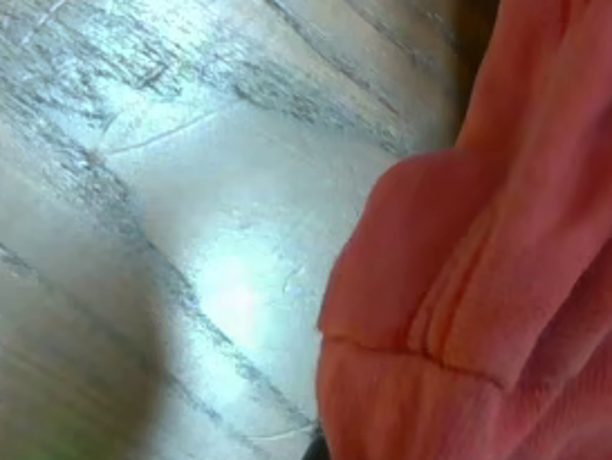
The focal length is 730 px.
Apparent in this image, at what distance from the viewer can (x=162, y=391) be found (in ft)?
0.580

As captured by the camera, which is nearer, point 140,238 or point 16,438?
point 140,238

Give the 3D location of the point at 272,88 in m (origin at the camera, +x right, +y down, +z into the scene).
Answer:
(-0.006, -0.027, 0.138)

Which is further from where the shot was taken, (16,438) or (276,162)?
(16,438)

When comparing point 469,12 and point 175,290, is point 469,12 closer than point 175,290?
Yes

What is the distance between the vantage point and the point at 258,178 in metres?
0.148

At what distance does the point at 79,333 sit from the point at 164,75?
66 millimetres

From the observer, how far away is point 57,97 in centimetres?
14.3

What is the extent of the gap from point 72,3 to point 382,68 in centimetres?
5.7

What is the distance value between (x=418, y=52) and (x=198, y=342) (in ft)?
0.269

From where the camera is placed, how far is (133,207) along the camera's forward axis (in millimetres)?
154

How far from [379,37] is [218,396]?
0.093m

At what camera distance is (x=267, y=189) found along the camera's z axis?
0.149 meters

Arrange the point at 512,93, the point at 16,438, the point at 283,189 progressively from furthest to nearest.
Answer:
the point at 16,438 > the point at 283,189 > the point at 512,93

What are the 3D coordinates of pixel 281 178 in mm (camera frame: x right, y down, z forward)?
(-5, -10, 147)

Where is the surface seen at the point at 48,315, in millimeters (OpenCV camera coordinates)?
(-57, 19, 169)

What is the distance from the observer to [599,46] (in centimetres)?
12.1

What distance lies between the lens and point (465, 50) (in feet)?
0.430

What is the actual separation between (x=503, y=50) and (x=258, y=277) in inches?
2.75

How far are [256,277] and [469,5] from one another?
0.071m

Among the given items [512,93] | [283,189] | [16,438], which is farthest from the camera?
[16,438]

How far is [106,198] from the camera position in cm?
15.3

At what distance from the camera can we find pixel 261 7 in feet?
0.430
